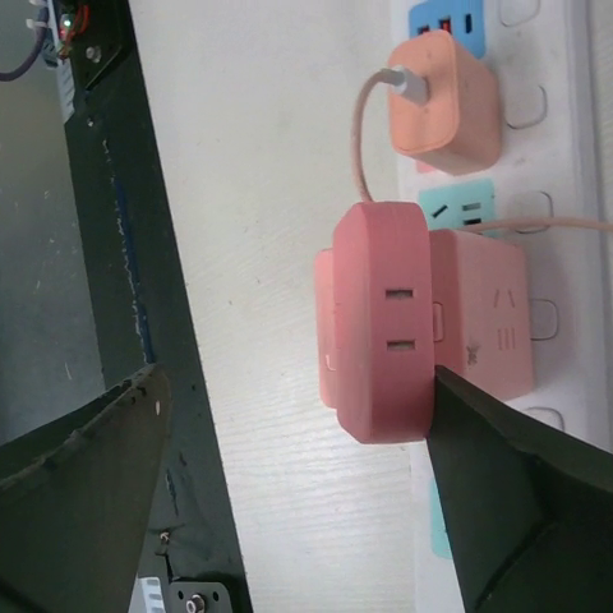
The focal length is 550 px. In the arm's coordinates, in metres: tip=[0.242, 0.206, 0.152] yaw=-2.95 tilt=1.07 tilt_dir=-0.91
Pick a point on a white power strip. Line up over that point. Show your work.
White power strip: at (542, 179)
Where the gripper would land: (486, 354)
Gap right in the picture ≈ 0.034 m
Gap up in the picture ≈ 0.069 m
Picture right, in the arm's axes = (cos(yaw), sin(yaw)) = (cos(-2.95), sin(-2.95)) = (-0.982, -0.190)
Picture up, in the arm's axes = (-sin(yaw), cos(yaw)) = (0.190, -0.982)
Move = gap right * picture right + gap up * picture up = 0.034 * (-0.982, -0.190) + 0.069 * (0.190, -0.982) = (-0.020, -0.074) m
Goal = tip + move = (0.242, 0.206) + (-0.020, -0.074) = (0.222, 0.132) m
Length of the move = sqrt((-0.020)^2 + (-0.074)^2) = 0.077 m
Already lined up (within 0.02 m)? 0.077 >= 0.02, so no
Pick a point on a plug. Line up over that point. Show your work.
Plug: at (448, 128)
Where the gripper would land: (486, 354)
Gap right in the picture ≈ 0.016 m (as if seen from straight overhead; perspective puts the point's pixel left of the landing spot)
Gap up in the picture ≈ 0.080 m
Picture right, in the arm's axes = (cos(yaw), sin(yaw)) = (cos(-2.95), sin(-2.95)) = (-0.982, -0.190)
Picture up, in the arm's axes = (-sin(yaw), cos(yaw)) = (0.190, -0.982)
Move = gap right * picture right + gap up * picture up = 0.016 * (-0.982, -0.190) + 0.080 * (0.190, -0.982) = (-0.001, -0.082) m
Goal = tip + move = (0.242, 0.206) + (-0.001, -0.082) = (0.241, 0.124) m
Length of the move = sqrt((-0.001)^2 + (-0.082)^2) = 0.082 m
Already lined up (within 0.02 m)? 0.082 >= 0.02, so no
